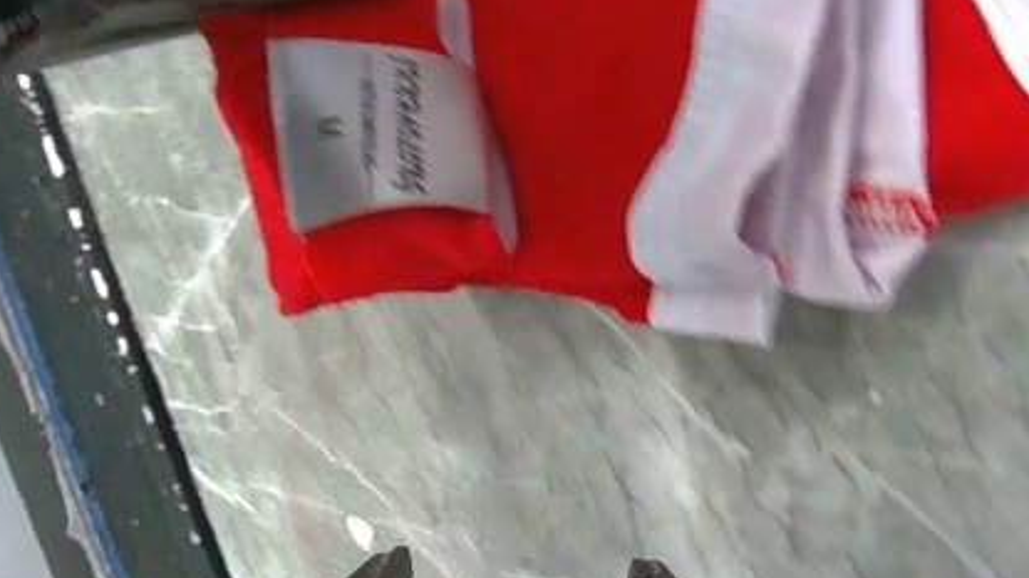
[request] Is more or less of the fabric near (802, 48) found on the photo's right half than on its left half?
[reply] more
[request] In which direction, left or right, would the fabric near (802, 48) travel across the frame if it were taken away from the middle?
[reply] right
